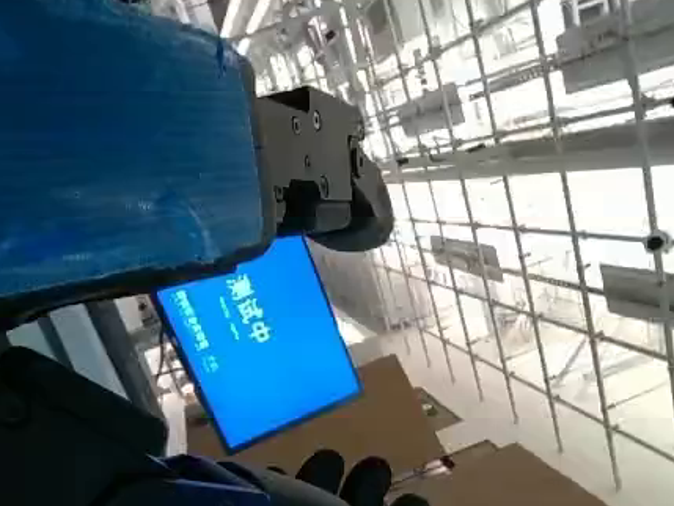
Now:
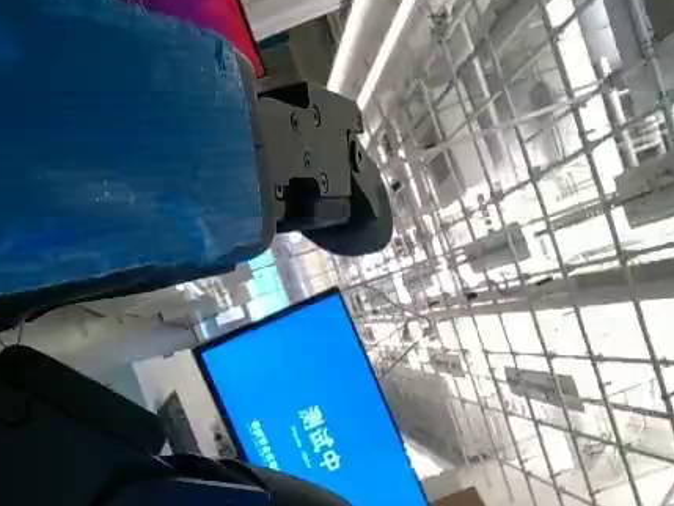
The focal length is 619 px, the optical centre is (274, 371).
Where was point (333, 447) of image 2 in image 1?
[263, 318]
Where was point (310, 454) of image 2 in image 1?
[238, 326]
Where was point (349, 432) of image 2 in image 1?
[281, 305]
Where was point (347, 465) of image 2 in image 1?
[277, 337]
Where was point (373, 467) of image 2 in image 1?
[303, 339]
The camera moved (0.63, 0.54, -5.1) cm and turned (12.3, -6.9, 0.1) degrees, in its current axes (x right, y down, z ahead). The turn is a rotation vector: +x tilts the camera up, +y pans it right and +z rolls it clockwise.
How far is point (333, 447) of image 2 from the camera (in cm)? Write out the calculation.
Same point in image 1: (263, 318)
Lens distortion: small
Without the rotation = (263, 318) rotated by (-12.3, 6.9, -0.1) degrees = (338, 452)
Parallax in x = 338 - 333 = 5 px, too small to triangulate
Depth by eye ≈ 141.8 cm
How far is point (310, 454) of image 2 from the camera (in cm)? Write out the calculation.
Same point in image 1: (238, 326)
Lens distortion: small
Without the rotation = (238, 326) rotated by (-12.3, 6.9, -0.1) degrees = (313, 460)
Parallax in y = 460 - 454 = 6 px, too small to triangulate
Depth by eye ≈ 141.2 cm
